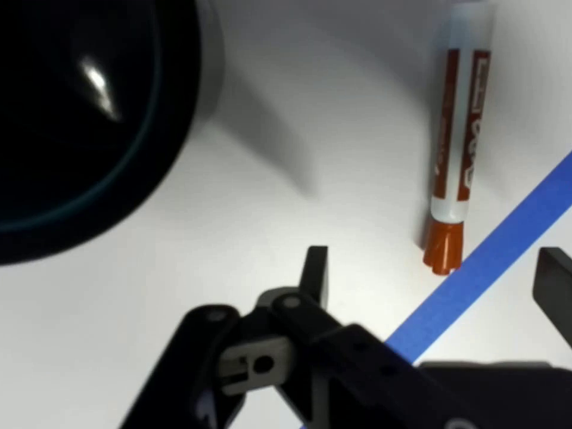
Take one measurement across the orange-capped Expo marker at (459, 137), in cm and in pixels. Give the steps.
True span ≈ 1.7 cm
Opposite edges: (439, 135), (477, 140)
Apparent span = sqrt((477 - 439)^2 + (140 - 135)^2) = 38 px
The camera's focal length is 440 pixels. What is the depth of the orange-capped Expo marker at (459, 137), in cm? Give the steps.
Depth = focal length * true span / apparent span = 440 * 1.7 / 38 = 19.7 cm
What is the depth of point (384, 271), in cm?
21.8
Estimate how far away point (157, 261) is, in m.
0.196
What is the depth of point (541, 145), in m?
0.210
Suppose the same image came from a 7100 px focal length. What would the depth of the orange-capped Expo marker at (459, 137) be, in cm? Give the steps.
Depth = focal length * true span / apparent span = 7100 * 1.7 / 38 = 317.6 cm
